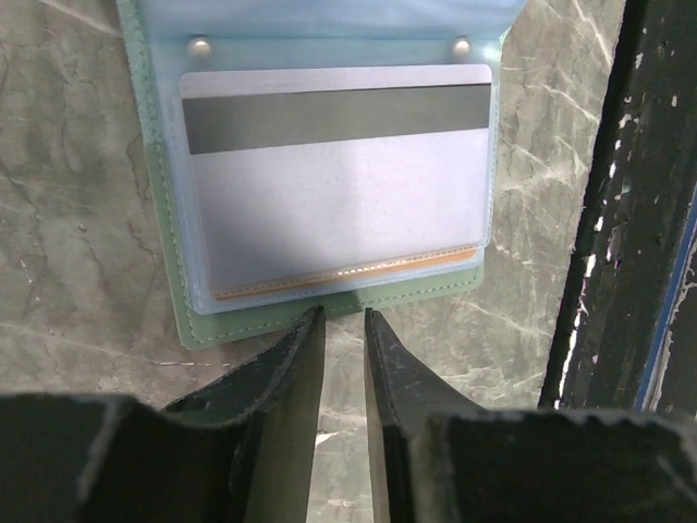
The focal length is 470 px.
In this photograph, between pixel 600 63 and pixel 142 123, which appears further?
pixel 600 63

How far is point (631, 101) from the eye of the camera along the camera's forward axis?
0.182 m

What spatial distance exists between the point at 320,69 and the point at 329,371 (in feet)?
0.319

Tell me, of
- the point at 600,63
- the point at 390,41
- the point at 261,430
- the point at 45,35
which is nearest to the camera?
the point at 261,430

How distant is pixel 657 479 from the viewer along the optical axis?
0.030 metres

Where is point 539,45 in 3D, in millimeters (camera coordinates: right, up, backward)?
(66, 74, -159)

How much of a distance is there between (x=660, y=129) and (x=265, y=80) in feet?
0.548

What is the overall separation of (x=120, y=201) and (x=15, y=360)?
5.0 cm

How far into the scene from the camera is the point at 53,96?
0.363 ft

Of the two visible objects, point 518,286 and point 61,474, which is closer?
point 61,474

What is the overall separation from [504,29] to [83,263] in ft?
0.467

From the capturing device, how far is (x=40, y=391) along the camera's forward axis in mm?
131

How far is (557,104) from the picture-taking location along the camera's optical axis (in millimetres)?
169

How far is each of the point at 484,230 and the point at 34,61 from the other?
146 millimetres

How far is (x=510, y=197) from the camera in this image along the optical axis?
0.173m

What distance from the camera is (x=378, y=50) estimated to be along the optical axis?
14.3 centimetres

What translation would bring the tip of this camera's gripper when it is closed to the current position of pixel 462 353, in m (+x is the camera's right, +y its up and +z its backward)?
(0.047, -0.018, -0.036)

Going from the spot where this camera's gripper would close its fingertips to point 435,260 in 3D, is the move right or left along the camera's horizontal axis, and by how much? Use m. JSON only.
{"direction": "right", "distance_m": 0.034}

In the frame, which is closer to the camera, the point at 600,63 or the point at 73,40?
the point at 73,40

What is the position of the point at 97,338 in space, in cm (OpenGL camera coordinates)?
(-6.8, -2.1, -13.0)

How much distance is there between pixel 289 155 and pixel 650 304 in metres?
0.192

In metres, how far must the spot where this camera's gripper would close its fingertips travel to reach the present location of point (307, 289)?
0.015

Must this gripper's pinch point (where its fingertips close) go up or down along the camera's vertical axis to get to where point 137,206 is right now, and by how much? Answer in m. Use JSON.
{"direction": "up", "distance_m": 0.033}

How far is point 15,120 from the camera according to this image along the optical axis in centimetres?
10.9

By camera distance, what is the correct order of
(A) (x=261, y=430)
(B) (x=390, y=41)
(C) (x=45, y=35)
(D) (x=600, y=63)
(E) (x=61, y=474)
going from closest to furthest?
(E) (x=61, y=474) < (A) (x=261, y=430) < (C) (x=45, y=35) < (B) (x=390, y=41) < (D) (x=600, y=63)

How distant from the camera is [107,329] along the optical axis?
0.426 feet

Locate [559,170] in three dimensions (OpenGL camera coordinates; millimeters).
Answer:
(81, 35, -178)
